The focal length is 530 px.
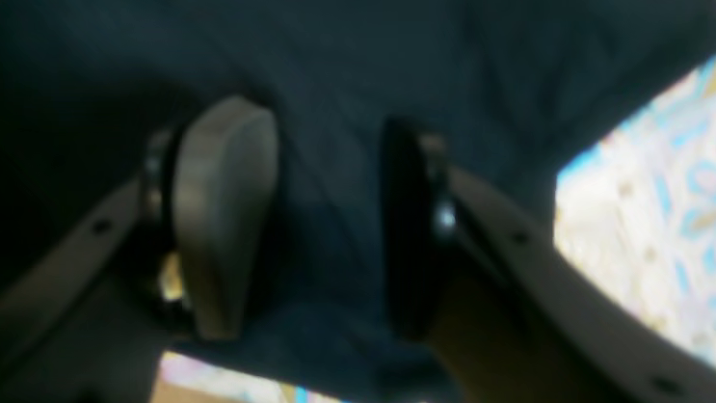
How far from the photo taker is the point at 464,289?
8.9cm

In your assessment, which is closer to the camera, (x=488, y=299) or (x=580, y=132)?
(x=488, y=299)

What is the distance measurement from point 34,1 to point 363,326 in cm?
17.0

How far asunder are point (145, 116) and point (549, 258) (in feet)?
0.436

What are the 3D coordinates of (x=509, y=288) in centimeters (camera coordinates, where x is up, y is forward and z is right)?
(-1.2, 7.5, 2.0)

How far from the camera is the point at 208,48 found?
0.165 m

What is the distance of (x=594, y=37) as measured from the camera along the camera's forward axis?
0.593 ft

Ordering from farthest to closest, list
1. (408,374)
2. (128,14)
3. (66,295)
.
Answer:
(408,374), (128,14), (66,295)

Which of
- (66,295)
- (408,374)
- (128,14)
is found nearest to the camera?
(66,295)

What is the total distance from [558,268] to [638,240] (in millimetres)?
199

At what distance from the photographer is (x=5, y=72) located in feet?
0.517

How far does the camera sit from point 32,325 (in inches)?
2.41

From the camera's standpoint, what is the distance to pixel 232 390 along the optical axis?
21.5cm

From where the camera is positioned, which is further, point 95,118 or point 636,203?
point 636,203

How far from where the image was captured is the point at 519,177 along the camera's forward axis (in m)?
0.193

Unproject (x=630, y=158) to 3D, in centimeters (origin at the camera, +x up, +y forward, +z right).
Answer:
(1.9, 24.1, 11.7)

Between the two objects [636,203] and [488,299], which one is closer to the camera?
[488,299]

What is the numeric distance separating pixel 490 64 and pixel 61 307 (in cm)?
15.7

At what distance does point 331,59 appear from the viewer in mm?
175

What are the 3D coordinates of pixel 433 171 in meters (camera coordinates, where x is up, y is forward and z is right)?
(0.005, 0.092, 0.013)

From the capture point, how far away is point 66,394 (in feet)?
0.213

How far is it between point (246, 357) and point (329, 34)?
0.129 meters

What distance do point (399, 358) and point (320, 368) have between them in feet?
0.110
